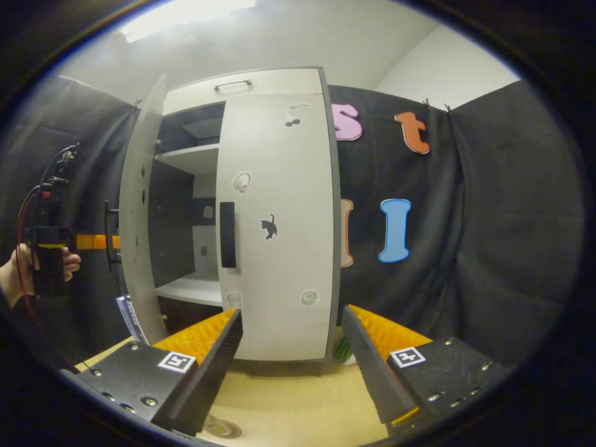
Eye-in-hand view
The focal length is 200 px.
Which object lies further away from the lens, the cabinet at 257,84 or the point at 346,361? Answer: the point at 346,361
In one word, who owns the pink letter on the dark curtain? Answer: Unknown
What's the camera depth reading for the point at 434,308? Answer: 83.2cm
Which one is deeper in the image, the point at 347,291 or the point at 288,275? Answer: the point at 347,291
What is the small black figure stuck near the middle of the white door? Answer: A cat sticker
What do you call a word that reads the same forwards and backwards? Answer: A palindrome
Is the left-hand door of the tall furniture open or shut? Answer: Open
